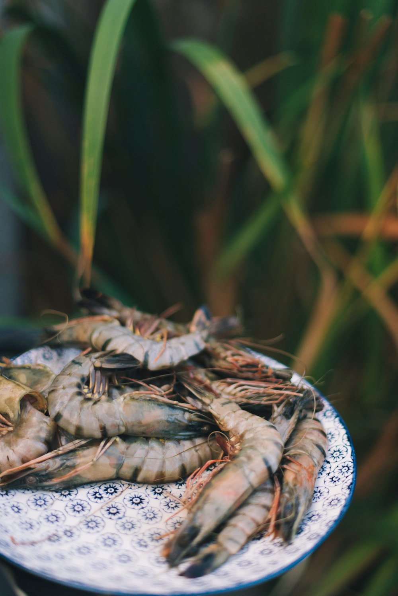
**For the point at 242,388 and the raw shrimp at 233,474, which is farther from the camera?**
The point at 242,388 is further away.

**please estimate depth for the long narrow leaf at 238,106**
Its depth is about 56.5 cm.

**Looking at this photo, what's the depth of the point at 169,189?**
It's 73.9 cm away.

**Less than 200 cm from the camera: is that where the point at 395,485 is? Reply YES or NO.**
YES

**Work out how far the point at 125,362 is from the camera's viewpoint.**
It's roughly 46.2 cm from the lens.

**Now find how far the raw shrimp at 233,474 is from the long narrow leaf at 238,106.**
About 30.9 cm, straight-line.

